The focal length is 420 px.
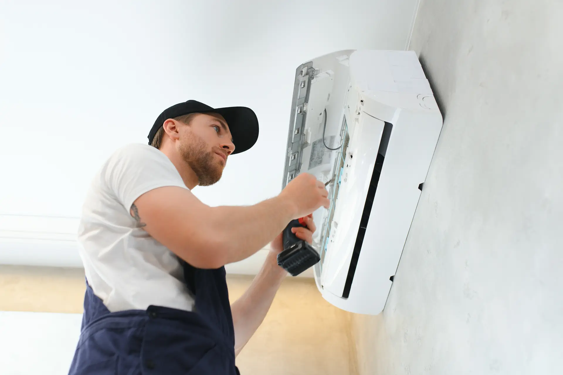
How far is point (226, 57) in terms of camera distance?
5.28 feet

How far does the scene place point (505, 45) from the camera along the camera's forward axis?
78cm

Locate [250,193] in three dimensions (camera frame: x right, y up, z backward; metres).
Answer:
(-0.15, -0.03, -2.03)

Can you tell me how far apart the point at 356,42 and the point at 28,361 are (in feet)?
6.55

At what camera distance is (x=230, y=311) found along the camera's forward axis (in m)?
1.01

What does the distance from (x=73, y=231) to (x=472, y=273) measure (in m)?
2.03

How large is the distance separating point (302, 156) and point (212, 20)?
60 cm

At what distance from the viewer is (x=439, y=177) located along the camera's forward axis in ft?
3.52

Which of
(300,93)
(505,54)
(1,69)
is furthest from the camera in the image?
(1,69)

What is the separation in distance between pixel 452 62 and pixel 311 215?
0.56m

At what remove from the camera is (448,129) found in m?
1.04

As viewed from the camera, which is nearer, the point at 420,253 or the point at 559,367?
the point at 559,367

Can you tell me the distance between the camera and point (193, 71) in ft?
5.41

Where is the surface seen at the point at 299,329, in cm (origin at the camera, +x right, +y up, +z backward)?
(9, -71, -208)

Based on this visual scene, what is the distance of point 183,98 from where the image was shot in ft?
5.62

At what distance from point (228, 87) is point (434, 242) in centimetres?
102

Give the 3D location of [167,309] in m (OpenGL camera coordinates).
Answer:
(-0.24, -0.25, -0.87)

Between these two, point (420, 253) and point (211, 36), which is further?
point (211, 36)

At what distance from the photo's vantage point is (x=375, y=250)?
4.34ft

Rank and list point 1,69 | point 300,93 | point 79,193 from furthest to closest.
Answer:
point 79,193 > point 1,69 > point 300,93

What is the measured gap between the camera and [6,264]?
2404 mm

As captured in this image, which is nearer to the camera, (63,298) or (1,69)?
(1,69)

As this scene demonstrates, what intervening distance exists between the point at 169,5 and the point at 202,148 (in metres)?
0.71
